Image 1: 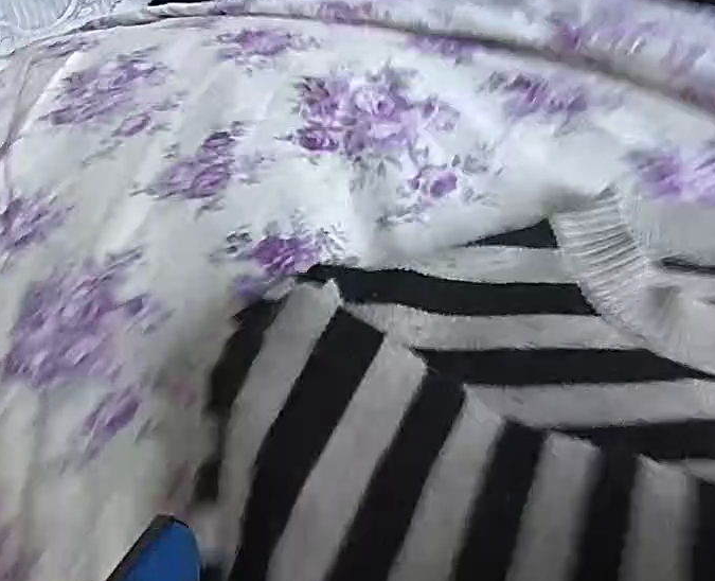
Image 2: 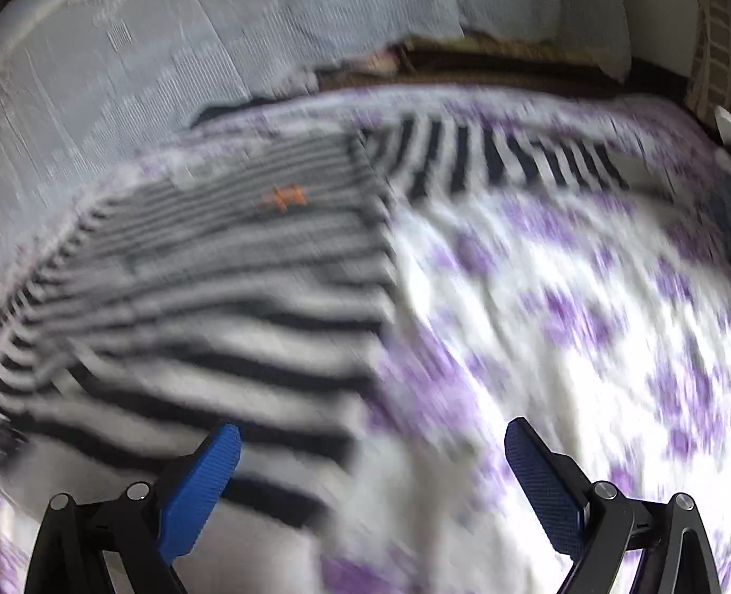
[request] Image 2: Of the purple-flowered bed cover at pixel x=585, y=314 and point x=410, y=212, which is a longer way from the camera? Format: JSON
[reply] {"estimate": "point x=410, y=212"}
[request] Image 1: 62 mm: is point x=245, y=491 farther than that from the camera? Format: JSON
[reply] {"estimate": true}
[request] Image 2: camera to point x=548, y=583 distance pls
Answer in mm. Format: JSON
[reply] {"estimate_mm": 66}
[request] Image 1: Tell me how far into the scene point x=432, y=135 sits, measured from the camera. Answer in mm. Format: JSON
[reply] {"estimate_mm": 283}
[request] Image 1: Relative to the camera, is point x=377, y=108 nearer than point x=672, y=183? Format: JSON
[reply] {"estimate": false}
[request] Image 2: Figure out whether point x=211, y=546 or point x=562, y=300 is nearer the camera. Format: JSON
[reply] {"estimate": "point x=211, y=546"}
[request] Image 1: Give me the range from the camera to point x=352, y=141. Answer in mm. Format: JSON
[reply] {"estimate_mm": 285}
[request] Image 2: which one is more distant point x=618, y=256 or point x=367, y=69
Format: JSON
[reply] {"estimate": "point x=367, y=69"}
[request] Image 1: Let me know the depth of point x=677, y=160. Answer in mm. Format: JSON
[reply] {"estimate_mm": 254}
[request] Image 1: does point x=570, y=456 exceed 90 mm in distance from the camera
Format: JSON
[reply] {"estimate": true}
